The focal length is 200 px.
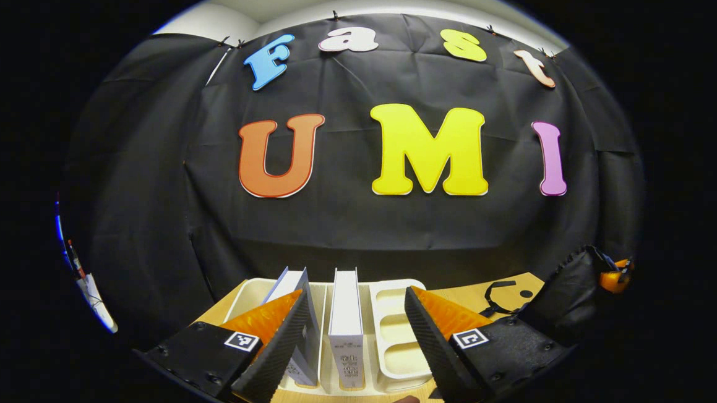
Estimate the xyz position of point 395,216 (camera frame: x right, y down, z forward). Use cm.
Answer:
(10.2, 4.5, 52.9)

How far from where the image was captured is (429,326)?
3.27 inches

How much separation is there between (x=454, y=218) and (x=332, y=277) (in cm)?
41.6

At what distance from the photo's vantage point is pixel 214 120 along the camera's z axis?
527mm

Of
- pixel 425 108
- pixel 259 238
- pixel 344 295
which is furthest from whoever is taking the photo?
pixel 259 238

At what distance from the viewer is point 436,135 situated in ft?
1.61

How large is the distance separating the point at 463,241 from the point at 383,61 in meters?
0.69

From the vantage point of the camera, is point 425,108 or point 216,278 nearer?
point 425,108

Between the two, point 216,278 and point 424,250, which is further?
point 216,278

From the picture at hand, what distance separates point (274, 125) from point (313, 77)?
0.745 ft

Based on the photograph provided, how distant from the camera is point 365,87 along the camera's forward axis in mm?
501

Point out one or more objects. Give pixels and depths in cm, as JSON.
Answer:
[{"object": "bookshelf", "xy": [394, 329], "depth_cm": 23.9}, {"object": "white book", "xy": [346, 329], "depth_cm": 14.8}]

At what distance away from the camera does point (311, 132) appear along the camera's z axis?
53.1 cm

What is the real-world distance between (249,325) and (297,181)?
50.0cm

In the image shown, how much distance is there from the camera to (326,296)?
319 millimetres

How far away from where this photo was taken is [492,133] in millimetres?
456

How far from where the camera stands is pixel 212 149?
533 millimetres

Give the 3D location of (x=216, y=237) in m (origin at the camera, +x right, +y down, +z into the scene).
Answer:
(-0.533, 0.149, 0.583)
